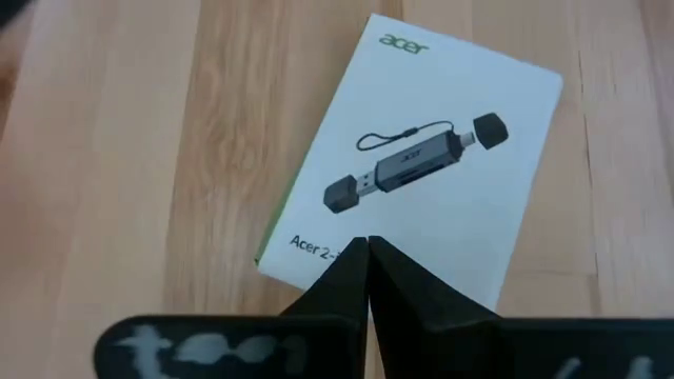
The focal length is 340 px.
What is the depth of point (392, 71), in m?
0.142
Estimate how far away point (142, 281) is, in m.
0.143
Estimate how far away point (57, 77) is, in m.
0.166
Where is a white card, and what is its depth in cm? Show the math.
Position in the image: (422, 180)
Edge pixels: (312, 143), (524, 208)
Apparent size = √((524 − 312)² + (208 − 143)²) = 222 px
Real size ≈ 8.6 cm
Depth = focal length × real size ÷ apparent size = 340 × 8.6 ÷ 222 = 13.2 cm
